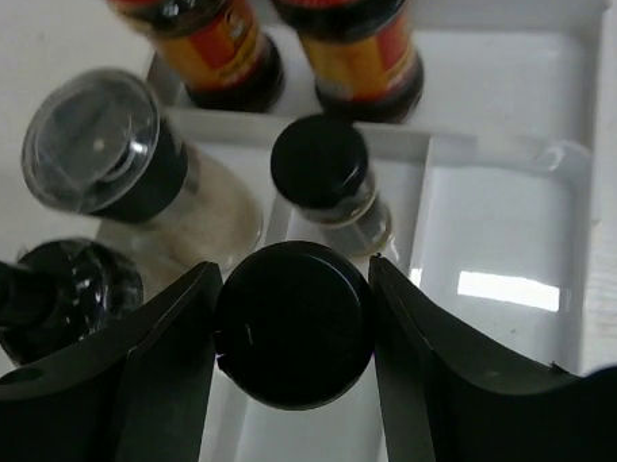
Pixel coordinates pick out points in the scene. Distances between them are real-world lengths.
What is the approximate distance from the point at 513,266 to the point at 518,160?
5.8 centimetres

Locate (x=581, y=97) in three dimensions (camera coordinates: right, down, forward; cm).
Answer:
(15.7, -7.7, 30.0)

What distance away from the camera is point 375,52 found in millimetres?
248

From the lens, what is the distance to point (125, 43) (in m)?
0.40

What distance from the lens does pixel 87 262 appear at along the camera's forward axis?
0.719ft

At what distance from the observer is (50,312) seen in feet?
0.68

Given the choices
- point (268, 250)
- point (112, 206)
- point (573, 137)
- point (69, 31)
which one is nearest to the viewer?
point (268, 250)

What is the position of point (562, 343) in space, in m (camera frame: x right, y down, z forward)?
(0.127, 0.056, 0.267)

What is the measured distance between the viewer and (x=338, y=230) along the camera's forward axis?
9.72 inches

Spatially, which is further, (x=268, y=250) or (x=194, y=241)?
(x=194, y=241)

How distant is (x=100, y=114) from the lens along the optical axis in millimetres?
209

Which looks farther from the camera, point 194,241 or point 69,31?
point 69,31

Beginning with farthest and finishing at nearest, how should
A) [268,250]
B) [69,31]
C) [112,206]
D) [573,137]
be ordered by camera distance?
[69,31] > [573,137] > [112,206] > [268,250]

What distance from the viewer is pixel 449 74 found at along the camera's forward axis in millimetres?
324

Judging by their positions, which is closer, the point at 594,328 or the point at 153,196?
the point at 153,196

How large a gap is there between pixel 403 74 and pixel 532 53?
0.09 meters

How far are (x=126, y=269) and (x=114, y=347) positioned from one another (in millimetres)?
150

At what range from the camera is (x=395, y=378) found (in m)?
0.10

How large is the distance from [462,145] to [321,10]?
0.12 meters

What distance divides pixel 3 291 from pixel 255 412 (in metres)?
0.16

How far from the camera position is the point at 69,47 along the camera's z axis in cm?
41.2

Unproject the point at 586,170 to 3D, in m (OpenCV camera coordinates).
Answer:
(0.138, -0.030, 0.260)

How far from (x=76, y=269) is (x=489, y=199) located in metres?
0.21
